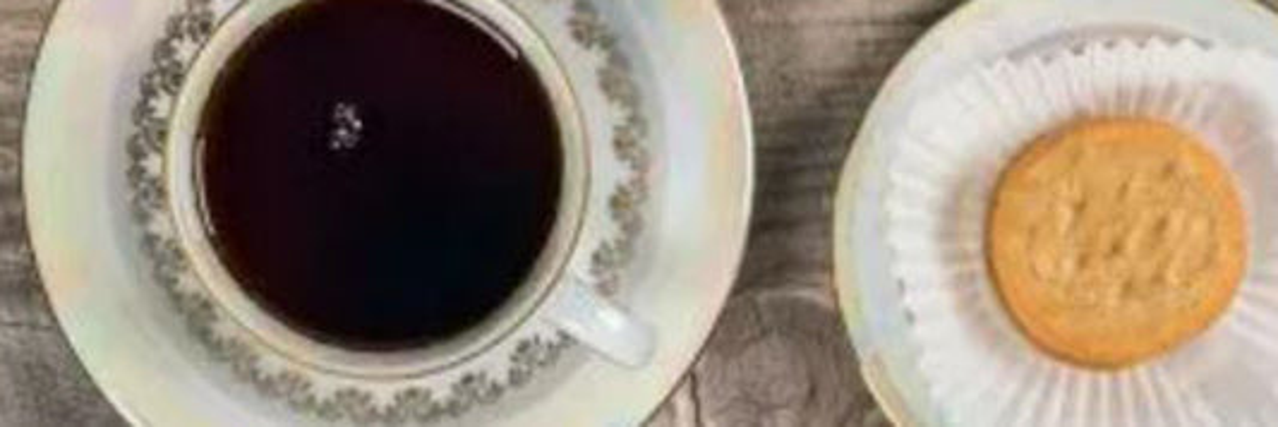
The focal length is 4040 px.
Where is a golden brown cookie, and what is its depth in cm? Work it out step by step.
Pixel: (1116, 241)
Edges: (993, 272), (1240, 209)
Apparent size = √((1240 − 993)² + (272 − 209)²) = 255 px
Physical size ≈ 5.4 cm
Distance from the camera = focal length × physical size ÷ apparent size = 4040 × 5.4 ÷ 255 = 85.6 cm
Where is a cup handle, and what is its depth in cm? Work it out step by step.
Pixel: (603, 325)
Edges: (555, 293), (650, 358)
Apparent size = √((650 − 555)² + (358 − 293)²) = 115 px
Physical size ≈ 2.4 cm
Distance from the camera = focal length × physical size ÷ apparent size = 4040 × 2.4 ÷ 115 = 84.3 cm
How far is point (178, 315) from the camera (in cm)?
86.3
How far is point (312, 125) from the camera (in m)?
0.85
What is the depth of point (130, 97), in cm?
85.2
